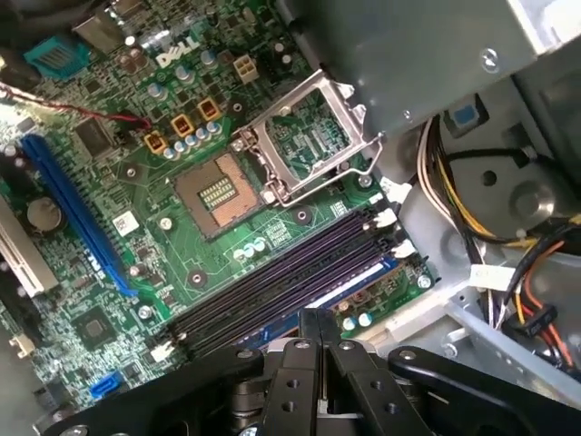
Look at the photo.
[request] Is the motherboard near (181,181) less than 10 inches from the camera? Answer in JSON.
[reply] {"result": true}
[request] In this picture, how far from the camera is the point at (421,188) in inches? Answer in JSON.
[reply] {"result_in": 8.8}
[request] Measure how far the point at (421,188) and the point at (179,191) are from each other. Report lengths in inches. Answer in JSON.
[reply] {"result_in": 5.8}
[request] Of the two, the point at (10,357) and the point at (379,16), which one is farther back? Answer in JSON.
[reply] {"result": "point at (10,357)"}
